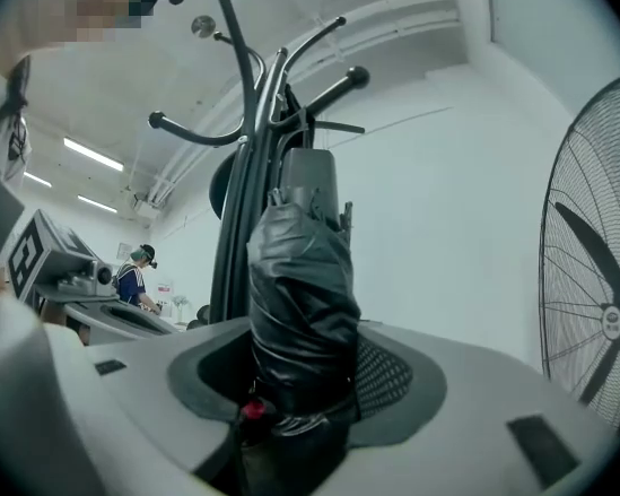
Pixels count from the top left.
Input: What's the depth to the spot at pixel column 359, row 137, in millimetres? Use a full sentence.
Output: The camera sees the spot at pixel column 359, row 137 at a depth of 1014 mm.
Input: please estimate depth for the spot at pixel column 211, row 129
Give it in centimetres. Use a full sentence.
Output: The depth of the spot at pixel column 211, row 129 is 143.6 cm.
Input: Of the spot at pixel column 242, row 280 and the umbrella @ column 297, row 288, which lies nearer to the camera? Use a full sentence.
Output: Comparing the spot at pixel column 242, row 280 with the umbrella @ column 297, row 288, the nearer to the camera is the umbrella @ column 297, row 288.
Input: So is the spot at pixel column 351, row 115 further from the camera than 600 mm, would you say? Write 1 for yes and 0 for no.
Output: 1
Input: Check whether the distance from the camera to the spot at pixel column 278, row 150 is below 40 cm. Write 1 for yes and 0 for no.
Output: 1
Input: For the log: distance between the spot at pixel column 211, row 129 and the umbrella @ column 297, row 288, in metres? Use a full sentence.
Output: Going straight from the spot at pixel column 211, row 129 to the umbrella @ column 297, row 288 covers 2.155 m.
